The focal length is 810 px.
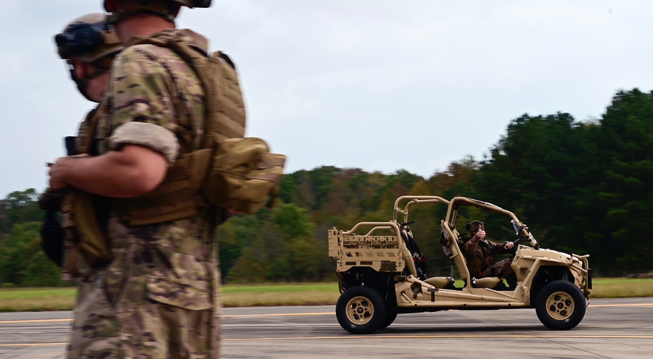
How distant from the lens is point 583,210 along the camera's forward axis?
190ft

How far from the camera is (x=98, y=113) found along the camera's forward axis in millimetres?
2262

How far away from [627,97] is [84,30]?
6277cm

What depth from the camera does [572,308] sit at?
11.2 meters

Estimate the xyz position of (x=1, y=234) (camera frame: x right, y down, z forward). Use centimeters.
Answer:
(-2476, 421, 6159)

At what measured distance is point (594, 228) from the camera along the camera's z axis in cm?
5747

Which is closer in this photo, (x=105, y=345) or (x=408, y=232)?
(x=105, y=345)

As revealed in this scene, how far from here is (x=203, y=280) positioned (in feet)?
7.64

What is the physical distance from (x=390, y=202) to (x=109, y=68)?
6823 centimetres

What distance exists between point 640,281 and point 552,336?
1968 cm

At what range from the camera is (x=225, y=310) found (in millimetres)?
18031

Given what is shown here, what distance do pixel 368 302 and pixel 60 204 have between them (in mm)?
9326

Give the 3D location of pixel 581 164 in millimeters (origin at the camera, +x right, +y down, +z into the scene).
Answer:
(18702, -1126, 59281)

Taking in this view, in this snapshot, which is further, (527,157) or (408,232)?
(527,157)

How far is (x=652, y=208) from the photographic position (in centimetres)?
5491

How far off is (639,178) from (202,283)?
58.2 m

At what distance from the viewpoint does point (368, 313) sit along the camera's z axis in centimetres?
1139

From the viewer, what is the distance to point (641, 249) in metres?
54.6

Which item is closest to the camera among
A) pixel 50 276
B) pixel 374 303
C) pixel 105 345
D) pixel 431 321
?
pixel 105 345

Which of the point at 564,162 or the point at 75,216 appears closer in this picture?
the point at 75,216

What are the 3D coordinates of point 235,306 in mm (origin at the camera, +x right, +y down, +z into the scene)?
(-2245, 3139, 20016)

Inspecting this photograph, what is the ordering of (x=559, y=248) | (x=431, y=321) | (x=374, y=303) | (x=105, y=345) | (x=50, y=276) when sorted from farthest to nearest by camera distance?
(x=559, y=248)
(x=50, y=276)
(x=431, y=321)
(x=374, y=303)
(x=105, y=345)

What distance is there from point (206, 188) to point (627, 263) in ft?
186
